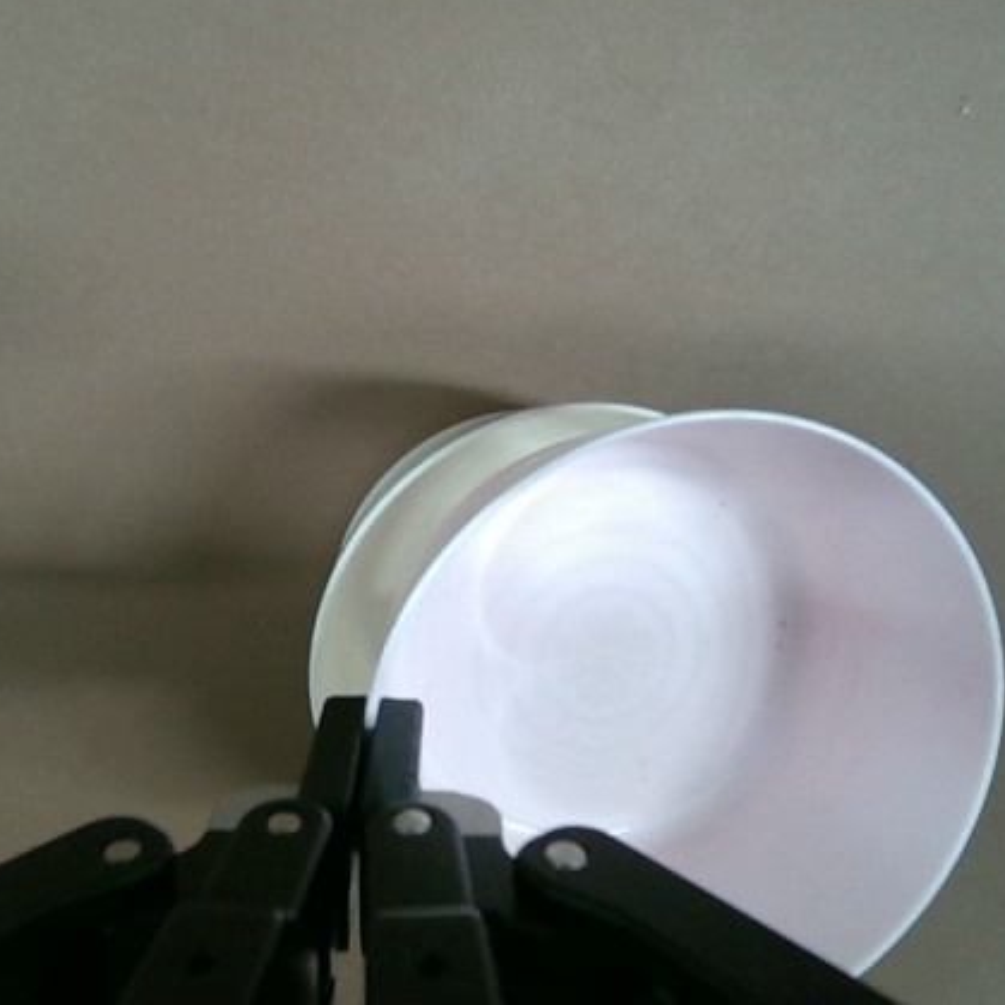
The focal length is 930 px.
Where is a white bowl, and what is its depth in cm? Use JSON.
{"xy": [701, 634], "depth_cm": 20.0}
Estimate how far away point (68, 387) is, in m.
0.217
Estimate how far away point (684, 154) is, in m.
0.234
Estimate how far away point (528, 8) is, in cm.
22.0
